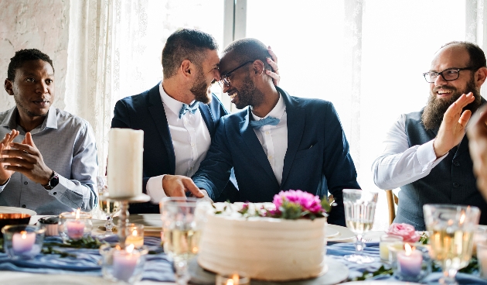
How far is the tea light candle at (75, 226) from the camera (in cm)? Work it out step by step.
Edge pixels: (77, 209), (80, 238)
Real span ~ 10.1 cm
Span in the image = sqrt((80 - 77)**2 + (238 - 209)**2) = 29 px
Focal length ~ 430 px
Depth = focal length * real span / span in the image = 430 * 10.1 / 29 = 149.8 cm
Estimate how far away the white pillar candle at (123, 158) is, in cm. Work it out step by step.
Edge pixels: (126, 128), (124, 196)
Real span ~ 18.7 cm
Span in the image = sqrt((126 - 124)**2 + (196 - 128)**2) = 68 px
Depth = focal length * real span / span in the image = 430 * 18.7 / 68 = 118.2 cm
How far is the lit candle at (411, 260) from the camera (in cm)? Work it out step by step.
Edge pixels: (408, 243), (408, 277)
Real span ~ 9.0 cm
Span in the image = 277 - 243 = 34 px
Depth = focal length * real span / span in the image = 430 * 9.0 / 34 = 113.8 cm
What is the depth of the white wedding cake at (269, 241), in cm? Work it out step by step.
Edge pixels: (199, 243), (325, 250)
Real span ~ 32.5 cm
Span in the image = sqrt((325 - 199)**2 + (250 - 243)**2) = 126 px
Depth = focal length * real span / span in the image = 430 * 32.5 / 126 = 110.9 cm
